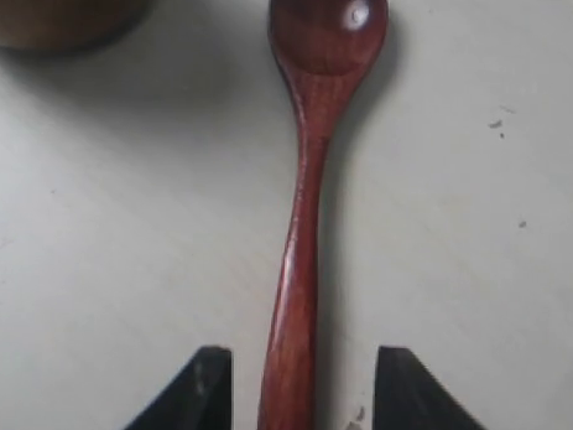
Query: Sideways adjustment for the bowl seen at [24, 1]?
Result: 0.076 m to the left, roughly.
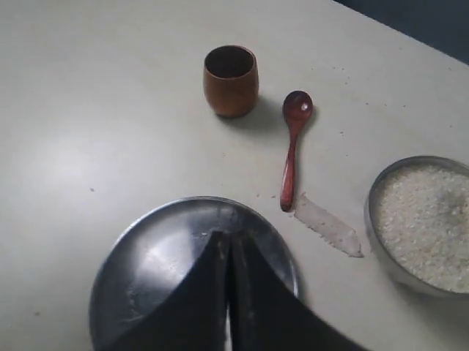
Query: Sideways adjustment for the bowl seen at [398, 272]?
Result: 0.151 m to the right, roughly.
